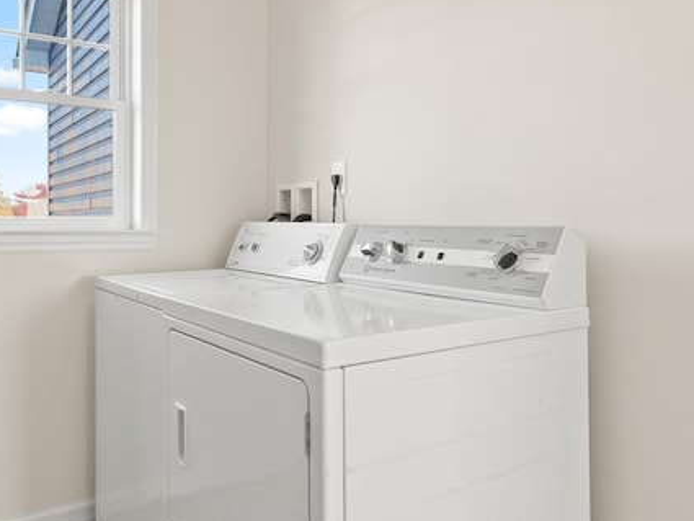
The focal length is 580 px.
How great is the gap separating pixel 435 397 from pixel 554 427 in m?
0.39

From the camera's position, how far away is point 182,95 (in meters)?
2.31

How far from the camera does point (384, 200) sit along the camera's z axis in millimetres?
1966

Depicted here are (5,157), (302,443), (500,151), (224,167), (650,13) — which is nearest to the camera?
(302,443)

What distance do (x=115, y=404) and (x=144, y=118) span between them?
1100mm

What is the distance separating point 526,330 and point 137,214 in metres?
1.58

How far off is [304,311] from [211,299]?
11.6 inches

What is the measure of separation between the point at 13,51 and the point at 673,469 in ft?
7.79

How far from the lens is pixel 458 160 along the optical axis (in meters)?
1.73

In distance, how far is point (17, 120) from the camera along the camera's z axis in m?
2.02

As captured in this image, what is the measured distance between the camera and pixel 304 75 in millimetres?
2311

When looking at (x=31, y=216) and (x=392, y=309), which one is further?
(x=31, y=216)

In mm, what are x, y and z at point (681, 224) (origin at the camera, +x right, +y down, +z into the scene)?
(689, -80, 1291)

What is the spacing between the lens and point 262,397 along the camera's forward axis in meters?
1.11

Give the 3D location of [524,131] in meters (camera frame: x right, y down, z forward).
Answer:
(0.46, -0.34, 1.56)

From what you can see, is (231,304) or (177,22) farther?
(177,22)

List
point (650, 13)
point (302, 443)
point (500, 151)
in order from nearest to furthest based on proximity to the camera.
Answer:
point (302, 443), point (650, 13), point (500, 151)

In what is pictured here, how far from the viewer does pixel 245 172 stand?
8.29 ft

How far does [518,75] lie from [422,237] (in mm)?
499

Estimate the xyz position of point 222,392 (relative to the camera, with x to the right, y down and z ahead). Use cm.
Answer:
(-27, 28, 124)

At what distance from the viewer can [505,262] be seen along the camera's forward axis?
141 cm

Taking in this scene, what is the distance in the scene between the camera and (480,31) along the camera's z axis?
1.64 metres

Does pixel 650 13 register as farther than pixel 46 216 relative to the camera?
No
